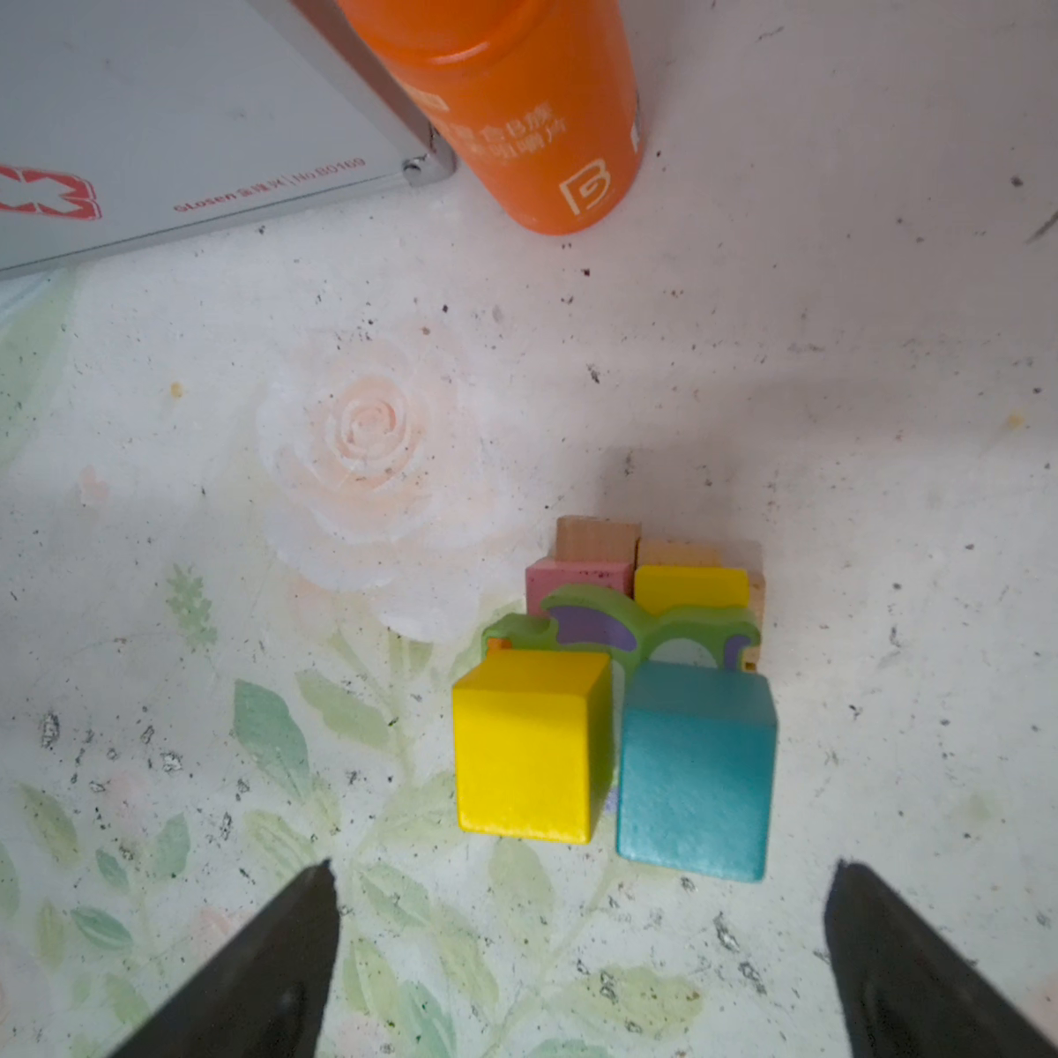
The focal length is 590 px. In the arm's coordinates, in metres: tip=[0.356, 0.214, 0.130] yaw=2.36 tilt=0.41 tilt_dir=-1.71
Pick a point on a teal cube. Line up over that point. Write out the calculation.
Teal cube: at (696, 777)
Going straight down, the gripper lands at: (609, 807)
Offset right in the image ~ 0.017 m
Offset up in the image ~ 0.008 m
Image right, in the arm's axes = (cos(yaw), sin(yaw)) = (cos(2.36), sin(2.36)) = (-0.710, 0.704)
Image up, in the arm's axes = (-sin(yaw), cos(yaw)) = (-0.704, -0.710)
Move = offset right * image right + offset up * image up = 0.017 * (-0.710, 0.704) + 0.008 * (-0.704, -0.710) = (-0.018, 0.006) m
New position = tip + move = (0.356, 0.214) + (-0.018, 0.006) = (0.338, 0.220) m
Distance to move = sqrt((-0.018)**2 + 0.006**2) = 0.019 m
Lined up already (within 0.02 m)? 0.019 < 0.02, so yes
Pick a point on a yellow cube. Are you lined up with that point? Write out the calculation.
Yellow cube: at (532, 703)
Going straight down, the gripper lands at: (609, 807)
Offset right in the image ~ -0.015 m
Offset up in the image ~ 0.020 m
Image right, in the arm's axes = (cos(yaw), sin(yaw)) = (cos(2.36), sin(2.36)) = (-0.710, 0.704)
Image up, in the arm's axes = (-sin(yaw), cos(yaw)) = (-0.704, -0.710)
Move = offset right * image right + offset up * image up = -0.015 * (-0.710, 0.704) + 0.020 * (-0.704, -0.710) = (-0.003, -0.025) m
New position = tip + move = (0.356, 0.214) + (-0.003, -0.025) = (0.353, 0.189) m
Distance to move = sqrt((-0.003)**2 + (-0.025)**2) = 0.025 m
Lined up (within 0.02 m)? 0.025 >= 0.02, so no
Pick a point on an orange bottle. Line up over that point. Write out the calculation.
Orange bottle: at (514, 71)
Going straight down, the gripper lands at: (609, 807)
Offset right in the image ~ -0.021 m
Offset up in the image ~ 0.137 m
Image right, in the arm's axes = (cos(yaw), sin(yaw)) = (cos(2.36), sin(2.36)) = (-0.710, 0.704)
Image up, in the arm's axes = (-sin(yaw), cos(yaw)) = (-0.704, -0.710)
Move = offset right * image right + offset up * image up = -0.021 * (-0.710, 0.704) + 0.137 * (-0.704, -0.710) = (-0.082, -0.112) m
New position = tip + move = (0.356, 0.214) + (-0.082, -0.112) = (0.274, 0.102) m
Distance to move = sqrt((-0.082)**2 + (-0.112)**2) = 0.139 m
Lined up already (within 0.02 m)? 0.139 >= 0.02, so no
